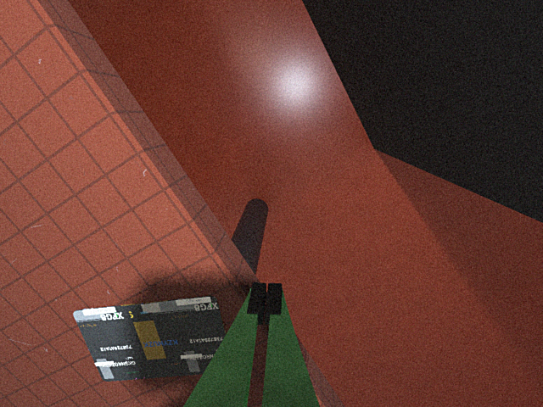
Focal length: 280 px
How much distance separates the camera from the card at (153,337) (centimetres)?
16.6 centimetres.
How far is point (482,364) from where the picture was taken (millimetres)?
1266 millimetres.
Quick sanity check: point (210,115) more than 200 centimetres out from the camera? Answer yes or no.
No.
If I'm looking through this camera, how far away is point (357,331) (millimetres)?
1249 millimetres.
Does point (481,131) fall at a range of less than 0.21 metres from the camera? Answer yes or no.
No.
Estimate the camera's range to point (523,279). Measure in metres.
1.127 metres.
